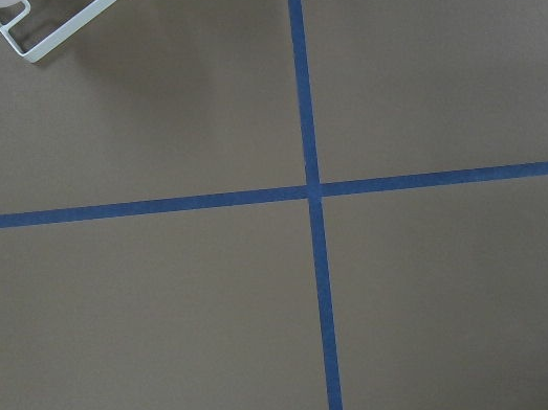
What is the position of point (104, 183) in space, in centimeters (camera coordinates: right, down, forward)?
(-12.7, -1.6, 36.9)

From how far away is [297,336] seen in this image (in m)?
0.355

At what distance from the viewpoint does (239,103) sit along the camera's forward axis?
369mm

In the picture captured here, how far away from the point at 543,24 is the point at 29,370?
0.462 metres

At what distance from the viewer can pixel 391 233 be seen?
0.357 m

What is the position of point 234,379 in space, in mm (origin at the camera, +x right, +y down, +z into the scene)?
(-29, 128, 355)

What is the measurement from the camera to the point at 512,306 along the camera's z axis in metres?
0.349

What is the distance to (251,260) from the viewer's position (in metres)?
0.360

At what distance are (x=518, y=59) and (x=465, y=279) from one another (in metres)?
0.169

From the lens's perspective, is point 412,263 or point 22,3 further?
point 22,3

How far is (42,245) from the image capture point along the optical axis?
0.368m

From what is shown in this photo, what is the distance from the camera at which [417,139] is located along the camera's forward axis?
361 mm

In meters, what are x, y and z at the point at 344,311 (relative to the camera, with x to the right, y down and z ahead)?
(0.052, 0.078, 0.354)

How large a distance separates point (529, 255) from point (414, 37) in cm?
18.3

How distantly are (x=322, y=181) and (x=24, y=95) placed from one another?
0.772ft

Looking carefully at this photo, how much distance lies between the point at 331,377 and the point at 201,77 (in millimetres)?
243

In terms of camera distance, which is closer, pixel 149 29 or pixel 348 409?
pixel 348 409

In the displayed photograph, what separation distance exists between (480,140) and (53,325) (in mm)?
345

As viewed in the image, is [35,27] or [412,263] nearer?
[412,263]

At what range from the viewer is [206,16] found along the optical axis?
375 millimetres

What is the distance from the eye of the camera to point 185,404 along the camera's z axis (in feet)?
1.164
